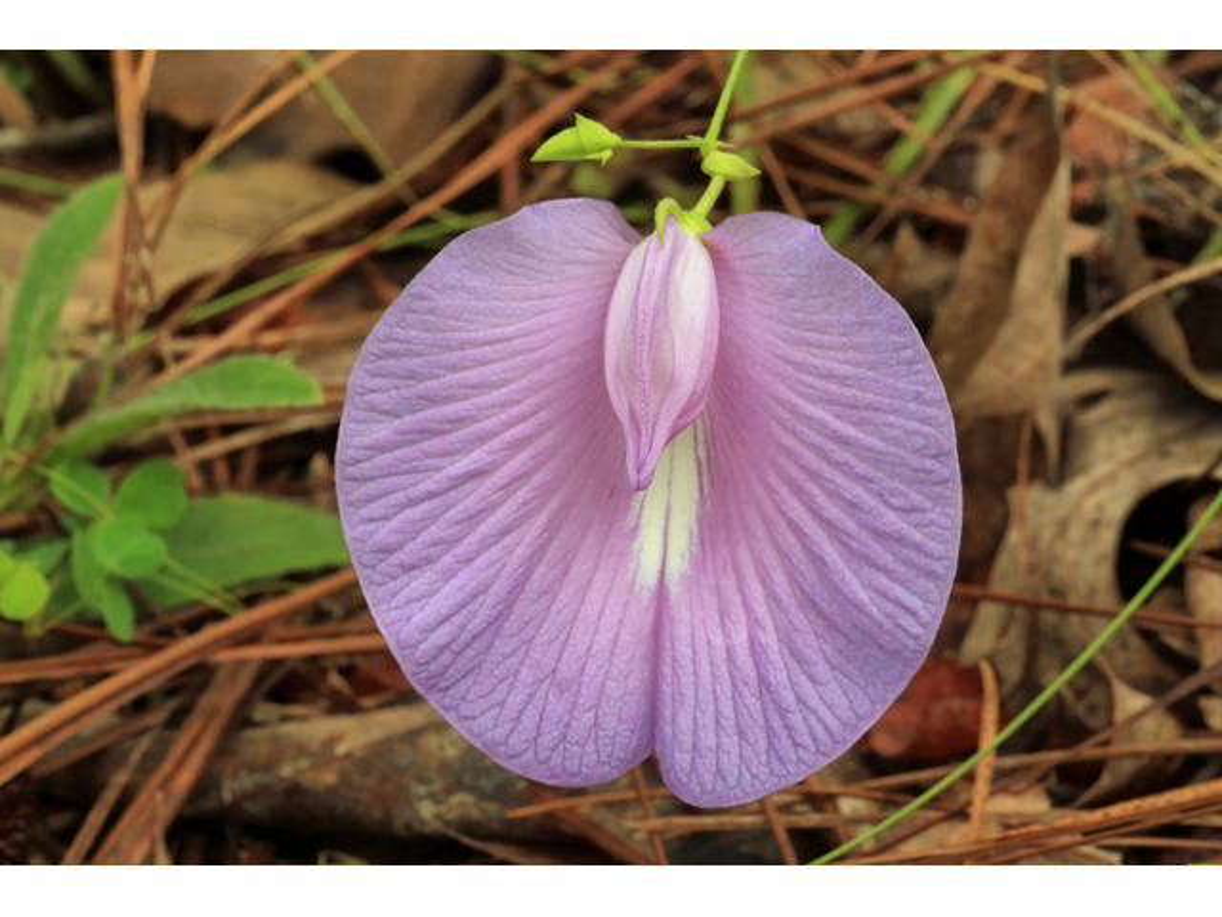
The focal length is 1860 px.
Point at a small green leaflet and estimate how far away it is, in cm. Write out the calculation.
Location: (193, 398)
Endpoints: (48, 451), (304, 373)
Apparent span = sqrt((304 - 48)**2 + (451 - 373)**2) = 268 px
True span ~ 1.7 cm
Depth = focal length * true span / apparent span = 1860 * 1.7 / 268 = 11.8 cm
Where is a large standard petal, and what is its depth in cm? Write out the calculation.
Location: (799, 518)
Endpoints: (764, 793), (821, 237)
Apparent span = sqrt((821 - 764)**2 + (793 - 237)**2) = 559 px
True span ~ 3.0 cm
Depth = focal length * true span / apparent span = 1860 * 3.0 / 559 = 10.0 cm
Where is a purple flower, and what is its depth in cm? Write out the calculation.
Location: (652, 499)
Endpoints: (354, 373), (938, 619)
Apparent span = sqrt((938 - 354)**2 + (619 - 373)**2) = 634 px
True span ~ 3.5 cm
Depth = focal length * true span / apparent span = 1860 * 3.5 / 634 = 10.3 cm
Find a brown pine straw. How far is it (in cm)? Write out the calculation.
Location: (392, 228)
Endpoints: (121, 400), (632, 56)
Apparent span = sqrt((632 - 121)**2 + (400 - 56)**2) = 616 px
True span ~ 5.0 cm
Depth = focal length * true span / apparent span = 1860 * 5.0 / 616 = 15.1 cm
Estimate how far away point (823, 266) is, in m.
0.10
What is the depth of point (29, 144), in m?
0.16
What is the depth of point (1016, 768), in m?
0.12
